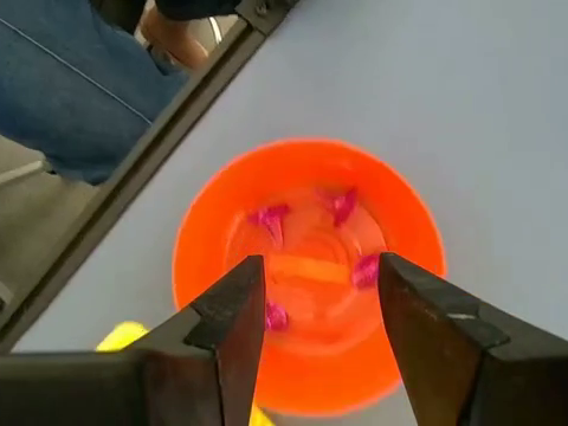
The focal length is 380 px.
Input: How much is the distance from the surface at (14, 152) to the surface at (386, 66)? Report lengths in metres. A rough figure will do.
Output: 1.10m.
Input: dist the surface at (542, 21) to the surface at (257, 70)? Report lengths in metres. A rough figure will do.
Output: 0.15m.
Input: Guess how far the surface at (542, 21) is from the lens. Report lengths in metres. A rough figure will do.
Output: 0.20m.
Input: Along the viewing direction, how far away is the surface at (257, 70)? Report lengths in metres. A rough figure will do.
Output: 0.22m.
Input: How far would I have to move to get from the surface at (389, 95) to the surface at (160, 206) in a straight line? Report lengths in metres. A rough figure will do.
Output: 0.14m.
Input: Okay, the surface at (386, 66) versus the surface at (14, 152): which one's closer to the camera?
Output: The surface at (386, 66).
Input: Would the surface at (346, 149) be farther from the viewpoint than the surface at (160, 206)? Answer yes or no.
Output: No.
